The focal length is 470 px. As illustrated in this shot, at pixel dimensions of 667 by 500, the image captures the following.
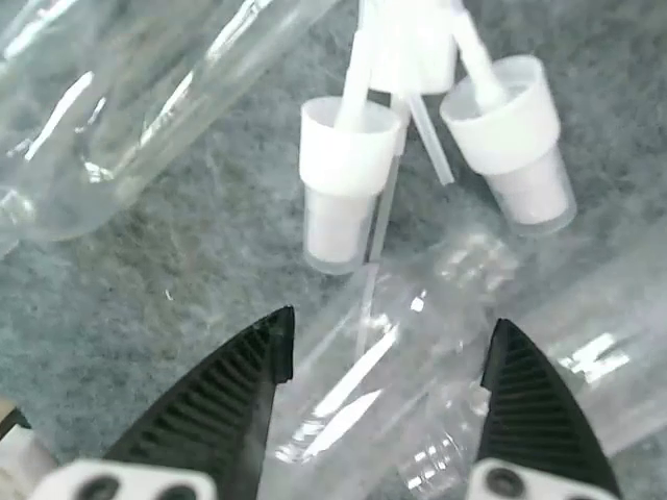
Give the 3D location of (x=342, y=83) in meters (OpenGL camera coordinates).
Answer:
(0.000, 0.044, -0.125)

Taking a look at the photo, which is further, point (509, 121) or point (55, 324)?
point (55, 324)

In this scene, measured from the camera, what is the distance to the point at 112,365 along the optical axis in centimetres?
16.0

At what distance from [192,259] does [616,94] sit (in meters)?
0.128

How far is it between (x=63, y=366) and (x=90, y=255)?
0.045 metres

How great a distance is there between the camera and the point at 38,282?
15.0 cm

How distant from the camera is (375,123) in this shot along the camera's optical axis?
12.0 cm

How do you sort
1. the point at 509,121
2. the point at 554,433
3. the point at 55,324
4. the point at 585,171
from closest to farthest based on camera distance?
the point at 554,433
the point at 509,121
the point at 585,171
the point at 55,324

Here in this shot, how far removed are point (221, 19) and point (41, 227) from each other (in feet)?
0.274

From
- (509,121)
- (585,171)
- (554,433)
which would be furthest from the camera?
(585,171)

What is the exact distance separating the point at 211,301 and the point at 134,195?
1.54 inches

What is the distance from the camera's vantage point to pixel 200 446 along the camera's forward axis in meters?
0.081

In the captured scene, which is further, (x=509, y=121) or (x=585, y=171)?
(x=585, y=171)

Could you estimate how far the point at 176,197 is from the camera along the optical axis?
136 mm

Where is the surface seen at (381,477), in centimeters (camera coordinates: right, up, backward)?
(1.5, -8.6, -17.8)

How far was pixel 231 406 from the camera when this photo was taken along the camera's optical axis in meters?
0.092

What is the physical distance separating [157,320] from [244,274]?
3.4 centimetres

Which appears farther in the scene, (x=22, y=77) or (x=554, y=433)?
(x=22, y=77)

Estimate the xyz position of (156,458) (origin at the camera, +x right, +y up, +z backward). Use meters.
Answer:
(-0.030, -0.034, -0.076)

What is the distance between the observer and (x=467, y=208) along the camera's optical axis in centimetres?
13.8

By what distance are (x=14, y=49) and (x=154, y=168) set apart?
0.047 metres

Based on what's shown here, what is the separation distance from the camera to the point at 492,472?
0.252 ft

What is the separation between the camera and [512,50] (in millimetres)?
123
